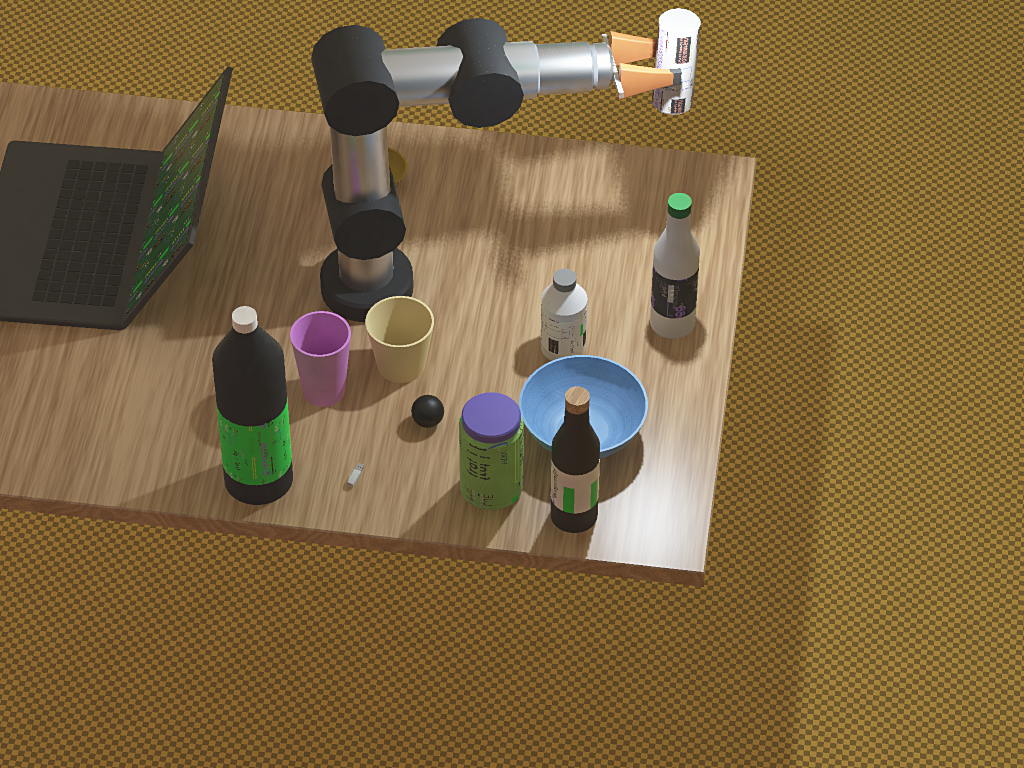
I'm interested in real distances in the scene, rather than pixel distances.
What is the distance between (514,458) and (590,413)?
0.657 ft

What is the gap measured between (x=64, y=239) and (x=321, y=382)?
1.527 feet

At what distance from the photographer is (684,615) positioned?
16.253ft

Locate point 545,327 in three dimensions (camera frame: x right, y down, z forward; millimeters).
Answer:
(44, -74, 4286)

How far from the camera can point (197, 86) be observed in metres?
5.693

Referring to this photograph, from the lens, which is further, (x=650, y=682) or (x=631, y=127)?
(x=631, y=127)

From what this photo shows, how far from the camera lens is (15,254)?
4.429 m

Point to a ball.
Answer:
[427, 411]

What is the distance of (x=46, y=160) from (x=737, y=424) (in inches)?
49.30

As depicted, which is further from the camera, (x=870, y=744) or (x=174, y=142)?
(x=870, y=744)

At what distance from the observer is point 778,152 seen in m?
5.592

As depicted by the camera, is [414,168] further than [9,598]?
No

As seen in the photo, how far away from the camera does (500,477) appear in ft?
13.470

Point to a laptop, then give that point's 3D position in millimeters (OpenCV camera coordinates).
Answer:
(101, 222), at (-558, -220, 4468)

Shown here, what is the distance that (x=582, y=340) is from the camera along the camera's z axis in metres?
4.306

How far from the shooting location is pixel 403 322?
4306 mm

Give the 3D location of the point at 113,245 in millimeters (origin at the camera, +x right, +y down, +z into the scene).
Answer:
(-538, -187, 4439)

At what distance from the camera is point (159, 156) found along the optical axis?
455.0 cm

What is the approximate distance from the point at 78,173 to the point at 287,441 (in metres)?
0.633
